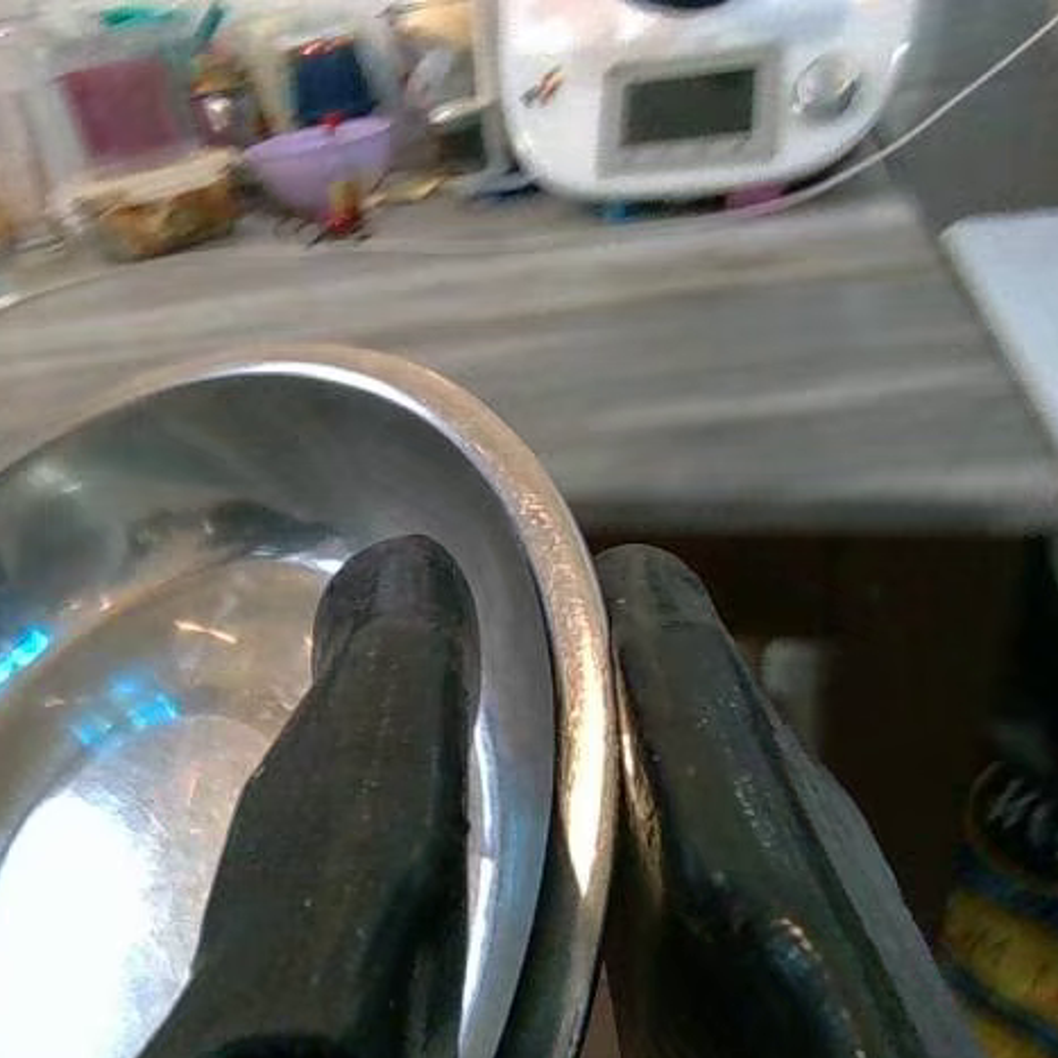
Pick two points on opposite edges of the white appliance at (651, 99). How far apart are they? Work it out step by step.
Real size ≈ 26.0 cm
Edges: (501, 99), (886, 99)
Size in pixels = 886 - 501 = 385 px
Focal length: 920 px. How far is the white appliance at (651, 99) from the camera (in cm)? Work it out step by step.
Depth = focal length · real size / size in pixels = 920 · 26.0 / 385 = 62.1 cm
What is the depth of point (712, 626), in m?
0.083
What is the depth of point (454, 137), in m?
0.828
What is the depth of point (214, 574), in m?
0.168
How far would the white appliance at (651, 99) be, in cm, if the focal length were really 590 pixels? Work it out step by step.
Depth = focal length · real size / size in pixels = 590 · 26.0 / 385 = 39.8 cm
